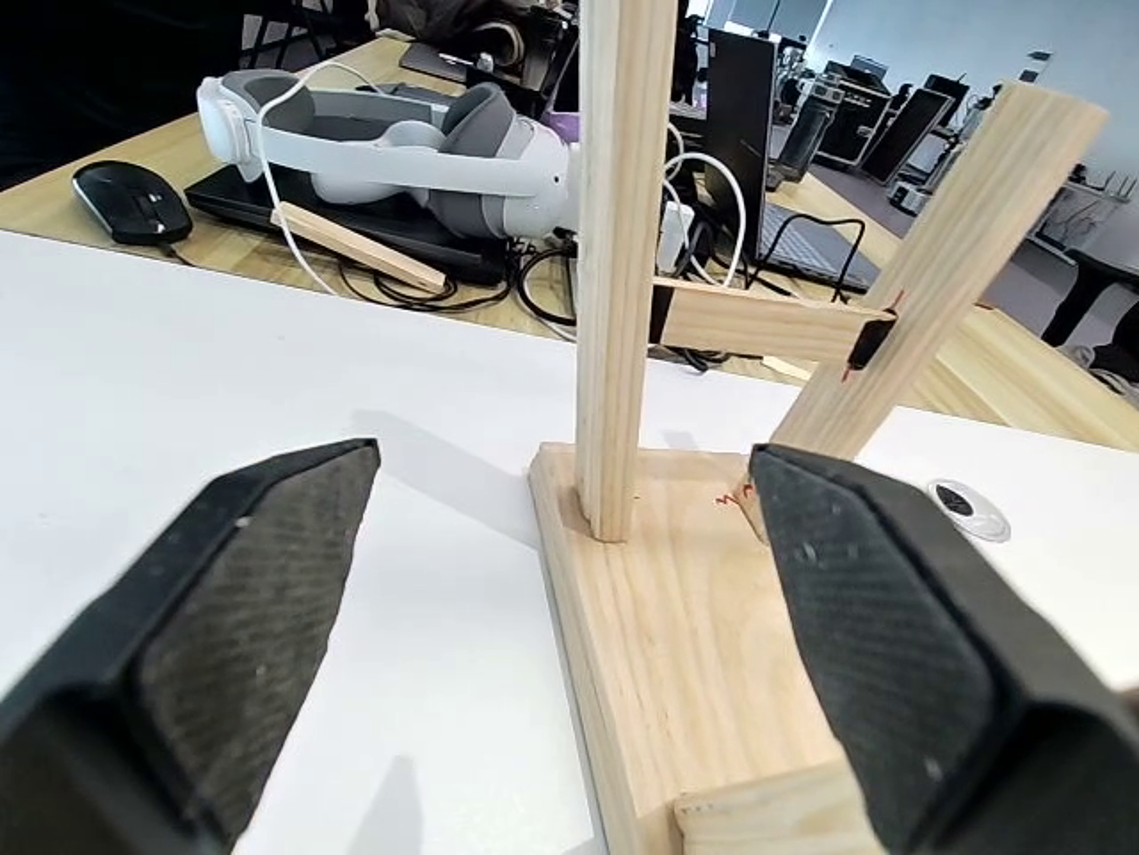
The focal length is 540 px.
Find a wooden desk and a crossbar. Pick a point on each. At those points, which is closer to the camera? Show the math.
Wooden desk: at (70, 212), depth ≈ 40.4 cm
Crossbar: at (759, 325), depth ≈ 21.5 cm
Comparison: 21.5 < 40.4
Closer: crossbar
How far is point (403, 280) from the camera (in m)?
0.445
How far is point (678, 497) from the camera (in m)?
0.280
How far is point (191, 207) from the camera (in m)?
0.453
